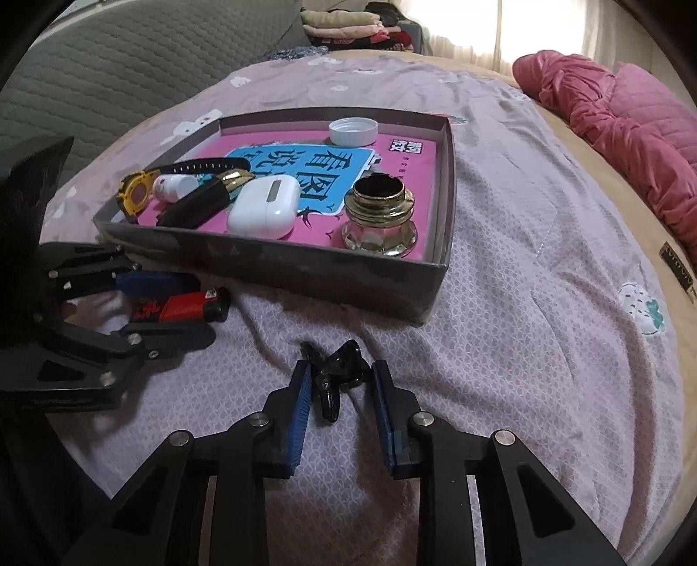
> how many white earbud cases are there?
just one
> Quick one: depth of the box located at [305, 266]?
Roughly 12.3 cm.
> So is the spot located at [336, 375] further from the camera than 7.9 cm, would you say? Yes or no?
Yes.
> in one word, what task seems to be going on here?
tidying
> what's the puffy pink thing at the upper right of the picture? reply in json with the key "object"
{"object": "quilt"}
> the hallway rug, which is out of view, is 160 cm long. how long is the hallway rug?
160 cm
